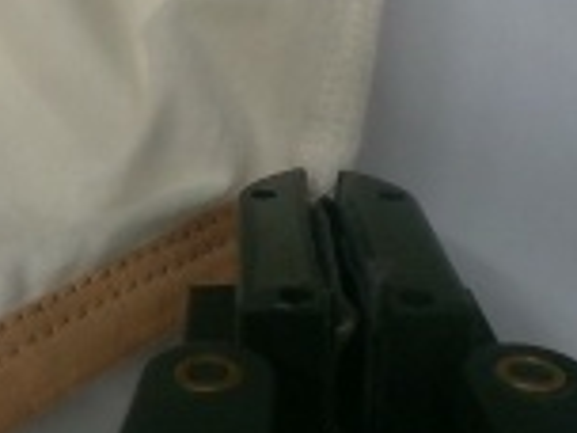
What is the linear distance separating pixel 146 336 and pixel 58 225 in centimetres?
2.1

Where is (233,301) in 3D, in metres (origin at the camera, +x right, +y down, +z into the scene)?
(-0.006, 0.009, 0.088)

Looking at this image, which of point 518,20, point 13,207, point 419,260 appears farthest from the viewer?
point 518,20

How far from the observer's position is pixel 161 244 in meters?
0.111

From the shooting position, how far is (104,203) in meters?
0.119

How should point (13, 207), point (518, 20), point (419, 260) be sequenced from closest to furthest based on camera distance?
point (419, 260), point (13, 207), point (518, 20)

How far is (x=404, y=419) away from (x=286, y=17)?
7.4 cm

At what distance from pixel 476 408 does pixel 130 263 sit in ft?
0.174

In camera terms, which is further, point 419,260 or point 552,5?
point 552,5

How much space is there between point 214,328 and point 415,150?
0.057 m

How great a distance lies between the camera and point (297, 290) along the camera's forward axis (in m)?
0.081

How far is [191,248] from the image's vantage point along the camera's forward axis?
0.111m

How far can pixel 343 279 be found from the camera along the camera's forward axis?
92 millimetres

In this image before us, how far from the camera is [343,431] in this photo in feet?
0.283

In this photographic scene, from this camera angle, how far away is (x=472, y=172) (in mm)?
128

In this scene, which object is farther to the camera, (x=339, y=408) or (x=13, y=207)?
(x=13, y=207)

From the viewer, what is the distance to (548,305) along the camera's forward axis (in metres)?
0.120

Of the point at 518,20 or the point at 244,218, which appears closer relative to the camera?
the point at 244,218

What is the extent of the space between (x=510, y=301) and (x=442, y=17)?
0.049 meters

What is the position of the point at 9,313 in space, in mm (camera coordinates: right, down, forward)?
(-34, 12, 99)

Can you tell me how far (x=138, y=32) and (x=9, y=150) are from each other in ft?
0.098

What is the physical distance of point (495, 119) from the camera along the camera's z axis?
0.132 m

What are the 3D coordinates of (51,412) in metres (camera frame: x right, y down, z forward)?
(-0.033, 0.027, 0.113)
